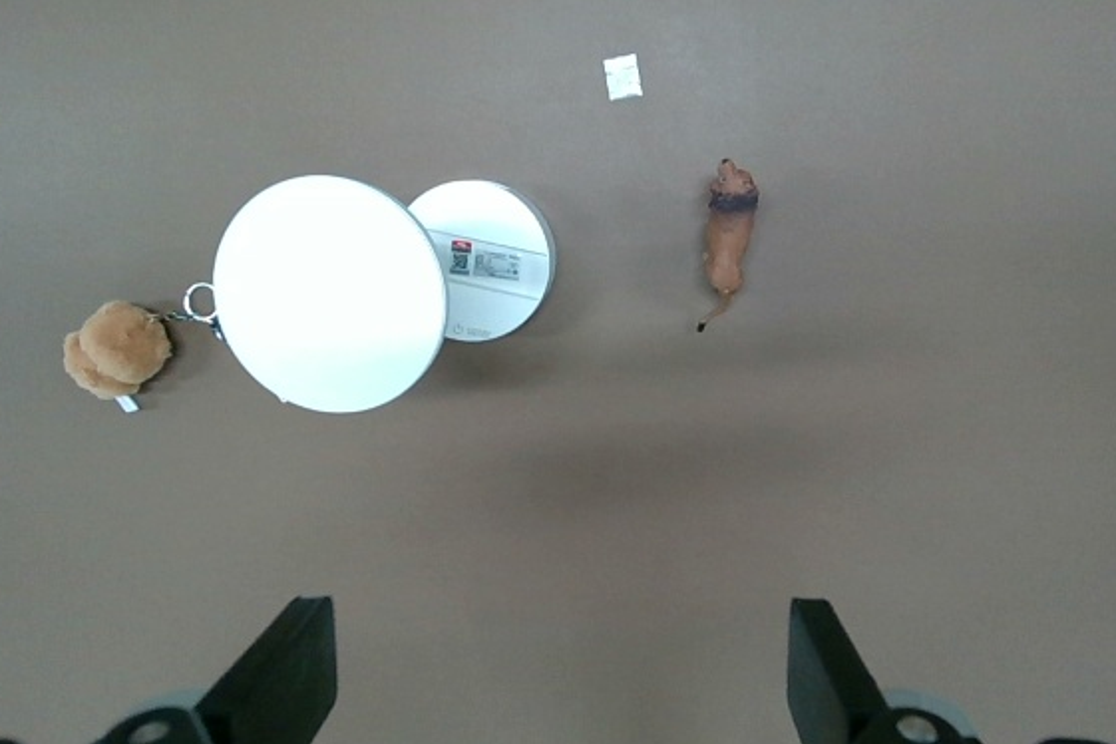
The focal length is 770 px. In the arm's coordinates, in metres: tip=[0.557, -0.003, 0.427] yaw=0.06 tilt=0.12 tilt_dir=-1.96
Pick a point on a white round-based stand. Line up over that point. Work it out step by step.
White round-based stand: at (486, 259)
Spot straight below the gripper: (630, 293)
Offset right in the image ≈ -0.103 m
Offset up in the image ≈ 0.030 m
Image right, in the arm's axes = (cos(yaw), sin(yaw)) = (cos(0.06), sin(0.06)) = (0.998, 0.060)
Image up, in the arm's axes = (-sin(yaw), cos(yaw)) = (-0.060, 0.998)
Move = offset right · image right + offset up · image up = -0.103 · (0.998, 0.060) + 0.030 · (-0.060, 0.998) = (-0.105, 0.024) m
Target = tip + move = (0.557, -0.003) + (-0.105, 0.024) = (0.452, 0.021) m
Length of the move = √((-0.105)² + 0.024²) = 0.108 m
Lined up already (within 0.02 m)? 0.108 ≥ 0.02, so no
